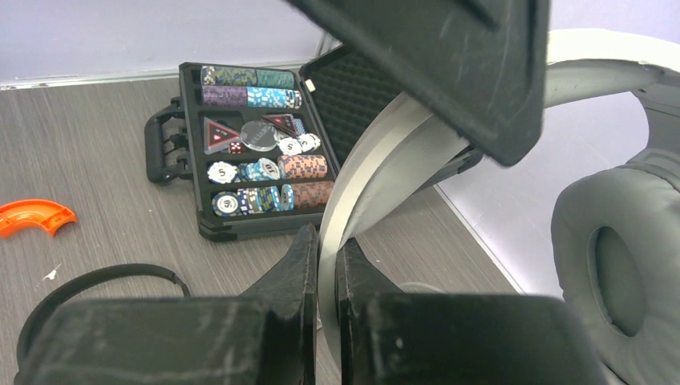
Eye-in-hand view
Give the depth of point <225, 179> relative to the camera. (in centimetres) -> 48.0cm.
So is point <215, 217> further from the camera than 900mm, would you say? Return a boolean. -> False
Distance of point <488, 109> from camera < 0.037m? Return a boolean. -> False
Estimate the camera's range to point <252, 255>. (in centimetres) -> 48.1cm.
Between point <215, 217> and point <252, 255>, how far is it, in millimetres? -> 78mm.
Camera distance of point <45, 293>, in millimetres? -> 378mm.
